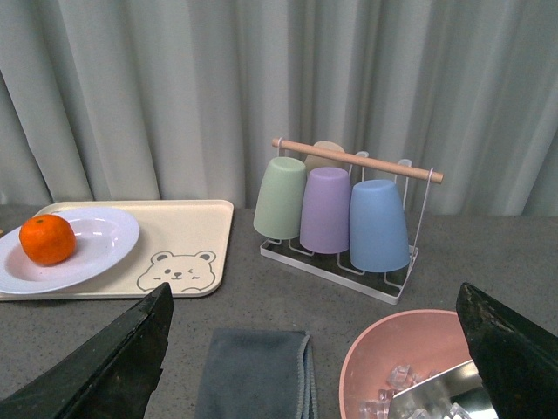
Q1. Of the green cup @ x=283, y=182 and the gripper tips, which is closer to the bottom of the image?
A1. The gripper tips.

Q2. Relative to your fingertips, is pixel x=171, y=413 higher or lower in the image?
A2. Lower.

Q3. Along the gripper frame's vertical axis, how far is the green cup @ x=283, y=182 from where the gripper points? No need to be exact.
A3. Down 0.14 metres.

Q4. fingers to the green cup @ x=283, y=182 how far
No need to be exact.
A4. 0.39 metres.

